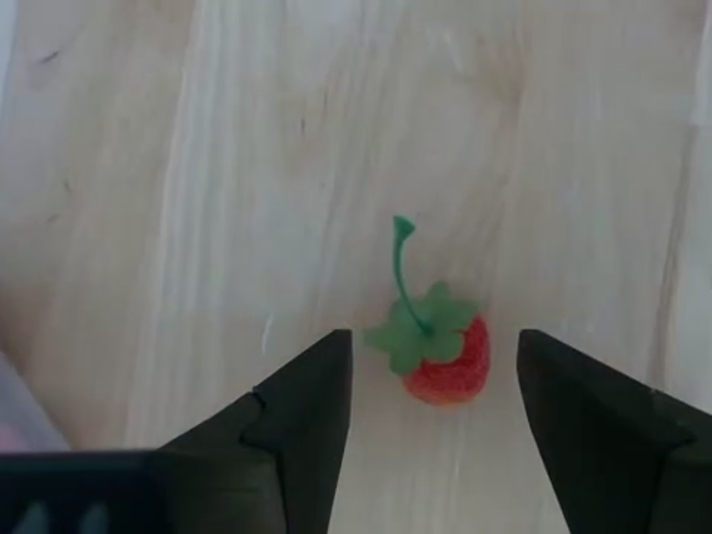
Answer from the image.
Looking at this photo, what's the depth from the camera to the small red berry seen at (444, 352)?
Roughly 0.117 m.
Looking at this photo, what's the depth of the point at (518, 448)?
Roughly 0.127 m.
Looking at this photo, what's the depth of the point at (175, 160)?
Roughly 0.135 m.
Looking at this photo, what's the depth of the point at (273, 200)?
Roughly 0.133 m.
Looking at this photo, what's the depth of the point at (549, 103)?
Roughly 0.127 m.
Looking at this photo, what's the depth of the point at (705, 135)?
Roughly 0.123 m.
